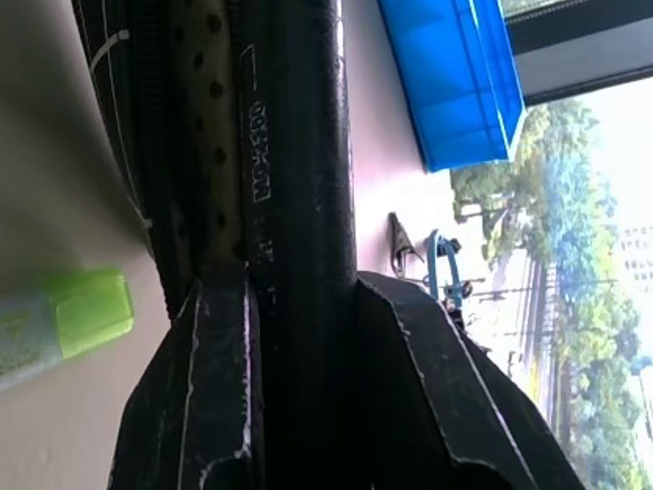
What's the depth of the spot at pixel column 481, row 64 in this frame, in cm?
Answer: 53 cm.
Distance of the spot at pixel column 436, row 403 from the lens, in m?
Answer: 0.06 m.
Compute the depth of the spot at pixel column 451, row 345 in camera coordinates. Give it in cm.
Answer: 7 cm.
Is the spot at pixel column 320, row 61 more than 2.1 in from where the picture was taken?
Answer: Yes.
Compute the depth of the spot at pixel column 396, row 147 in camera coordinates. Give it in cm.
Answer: 53 cm.
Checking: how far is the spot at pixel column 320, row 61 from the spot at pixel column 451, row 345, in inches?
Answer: 2 in.
